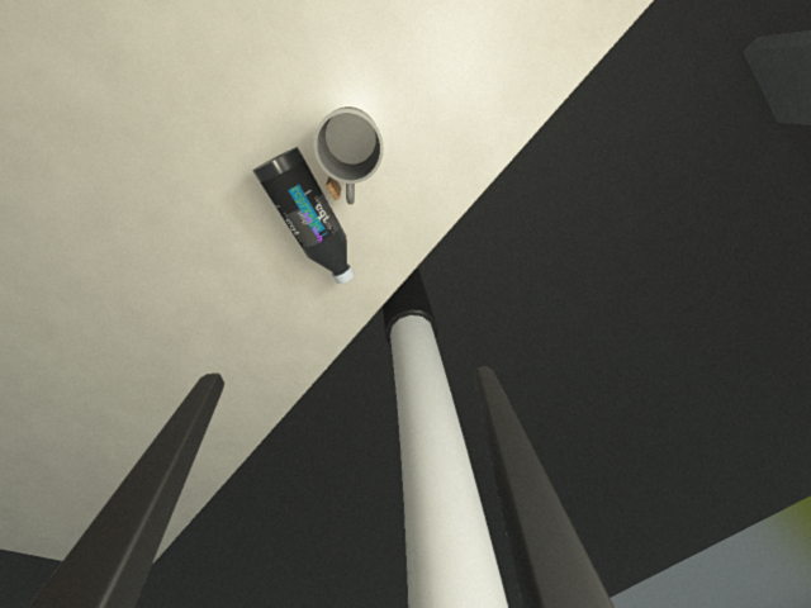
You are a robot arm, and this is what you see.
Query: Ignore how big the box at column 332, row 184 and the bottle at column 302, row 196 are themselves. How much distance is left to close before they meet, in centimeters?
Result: Approx. 1.2cm.
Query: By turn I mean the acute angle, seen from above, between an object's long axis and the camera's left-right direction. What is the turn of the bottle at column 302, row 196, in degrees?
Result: Approx. 67 deg.
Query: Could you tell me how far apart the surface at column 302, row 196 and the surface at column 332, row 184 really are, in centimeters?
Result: Approx. 4.1cm.
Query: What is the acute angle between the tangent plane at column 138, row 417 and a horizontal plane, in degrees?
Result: Approx. 0 deg.
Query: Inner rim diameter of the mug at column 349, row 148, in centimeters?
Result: Approx. 6.6cm.
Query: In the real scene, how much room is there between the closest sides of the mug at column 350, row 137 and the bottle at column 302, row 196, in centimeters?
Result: Approx. 2.5cm.
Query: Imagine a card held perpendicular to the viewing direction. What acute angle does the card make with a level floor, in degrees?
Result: Approx. 31 deg.
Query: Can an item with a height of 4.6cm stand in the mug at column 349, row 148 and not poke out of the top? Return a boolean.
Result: True
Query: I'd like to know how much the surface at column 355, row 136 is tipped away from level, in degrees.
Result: Approx. 0 deg.
